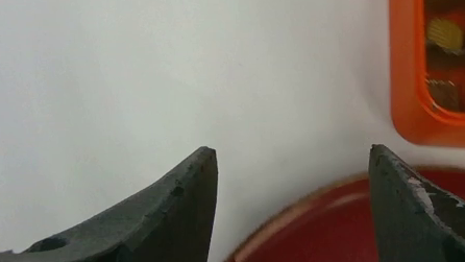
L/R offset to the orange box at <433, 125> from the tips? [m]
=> 0.079 right
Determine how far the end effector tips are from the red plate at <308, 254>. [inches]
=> 5.2
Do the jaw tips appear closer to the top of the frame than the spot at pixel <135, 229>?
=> yes
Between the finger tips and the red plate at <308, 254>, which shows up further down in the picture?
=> the red plate at <308, 254>
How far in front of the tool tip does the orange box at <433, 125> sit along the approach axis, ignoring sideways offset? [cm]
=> 6.9
